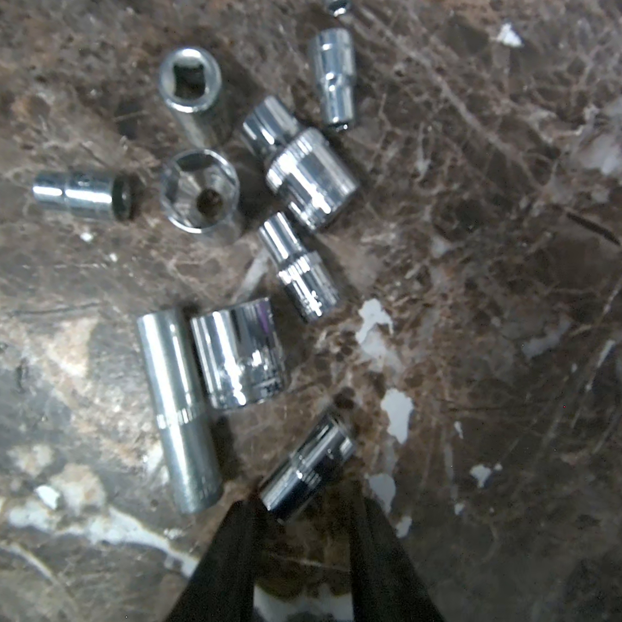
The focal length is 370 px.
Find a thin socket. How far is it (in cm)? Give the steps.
Location: (178, 395)
Opposite edges: (161, 311), (200, 510)
Apparent span = √((200 - 161)² + (510 - 311)²) = 203 px
Real span ≈ 4.4 cm
Distance = focal length × real span / apparent span = 370 × 4.4 / 203 = 8.0 cm
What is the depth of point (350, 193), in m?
0.08
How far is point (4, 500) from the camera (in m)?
0.09
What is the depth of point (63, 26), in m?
0.09
